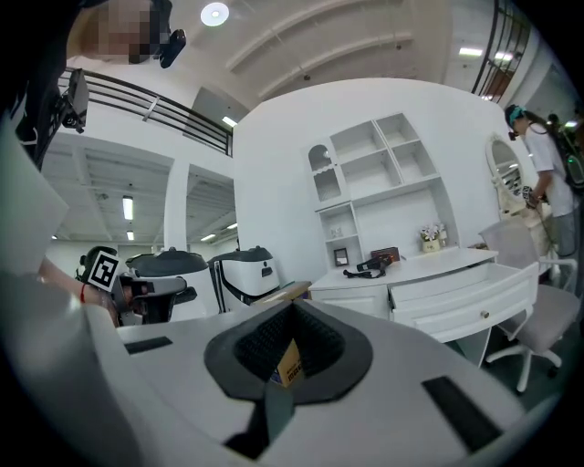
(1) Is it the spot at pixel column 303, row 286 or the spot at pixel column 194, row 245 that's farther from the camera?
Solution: the spot at pixel column 194, row 245
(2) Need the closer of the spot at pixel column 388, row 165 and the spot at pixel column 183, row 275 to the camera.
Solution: the spot at pixel column 183, row 275
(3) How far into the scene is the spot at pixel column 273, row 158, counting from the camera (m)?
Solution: 1.71 meters
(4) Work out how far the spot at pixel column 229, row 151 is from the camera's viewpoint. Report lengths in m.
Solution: 2.39 meters
